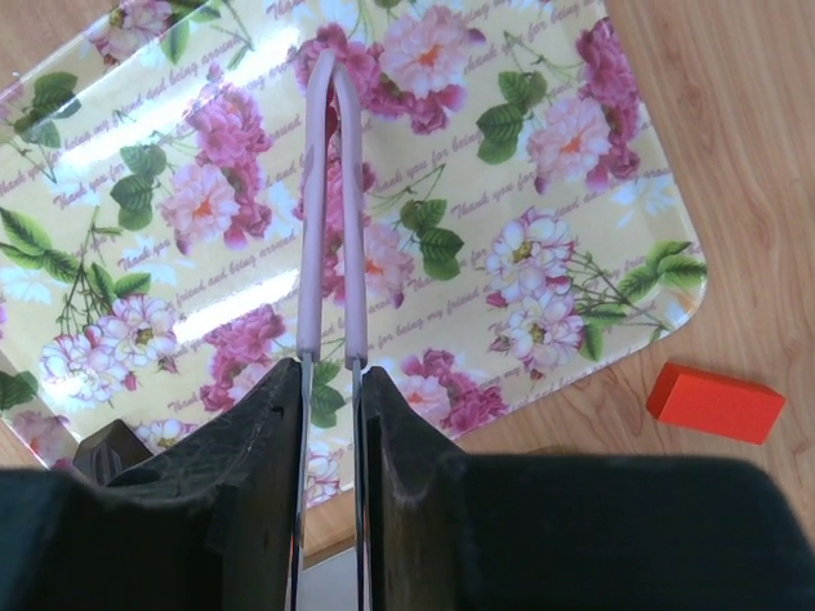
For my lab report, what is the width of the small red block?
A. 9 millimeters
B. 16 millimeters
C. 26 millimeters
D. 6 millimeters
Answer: C
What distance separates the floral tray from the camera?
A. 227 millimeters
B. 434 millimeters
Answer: A
